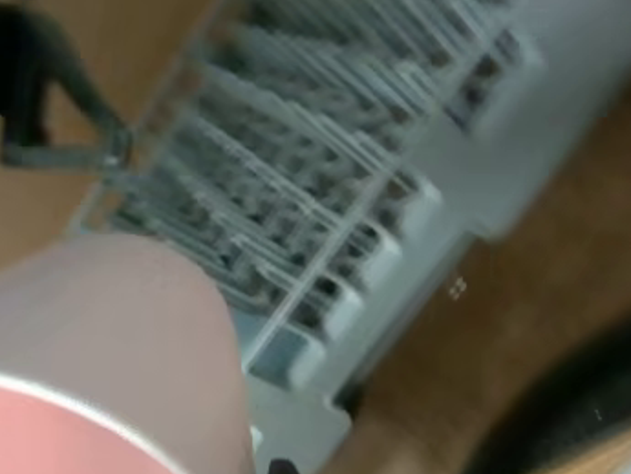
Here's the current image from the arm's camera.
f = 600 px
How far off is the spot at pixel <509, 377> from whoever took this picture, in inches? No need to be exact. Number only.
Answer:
14
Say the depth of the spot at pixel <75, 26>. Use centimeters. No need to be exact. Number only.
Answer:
75
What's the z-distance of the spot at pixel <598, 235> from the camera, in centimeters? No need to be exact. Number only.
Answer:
36
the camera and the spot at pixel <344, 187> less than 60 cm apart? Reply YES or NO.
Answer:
YES
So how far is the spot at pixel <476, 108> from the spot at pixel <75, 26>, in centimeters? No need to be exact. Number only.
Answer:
59
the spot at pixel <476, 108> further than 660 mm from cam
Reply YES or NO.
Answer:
NO
